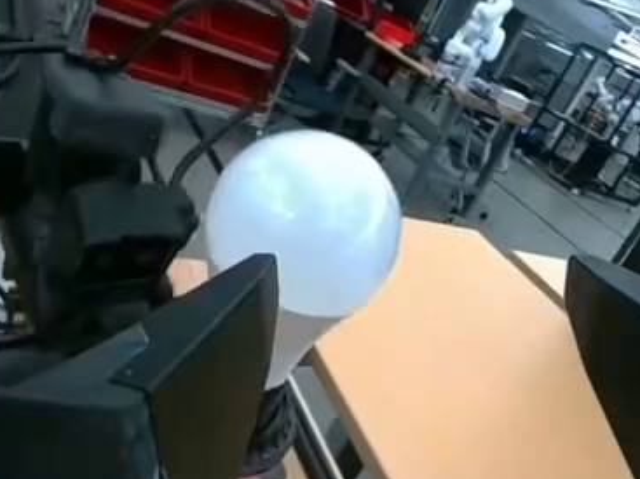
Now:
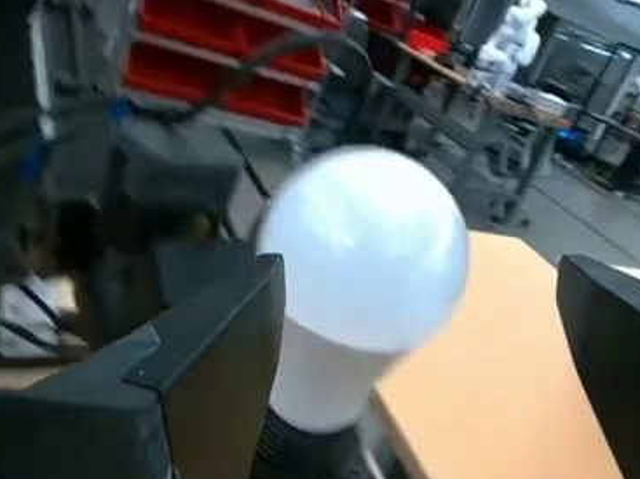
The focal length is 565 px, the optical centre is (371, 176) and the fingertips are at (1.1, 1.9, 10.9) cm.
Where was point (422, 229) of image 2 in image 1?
[358, 207]
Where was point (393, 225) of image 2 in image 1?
[331, 202]
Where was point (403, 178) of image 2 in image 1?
[344, 159]
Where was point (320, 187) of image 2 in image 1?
[266, 163]
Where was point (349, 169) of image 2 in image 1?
[295, 148]
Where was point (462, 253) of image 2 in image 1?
[394, 231]
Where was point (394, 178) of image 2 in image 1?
[336, 159]
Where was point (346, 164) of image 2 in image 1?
[292, 143]
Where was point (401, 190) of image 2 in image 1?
[341, 170]
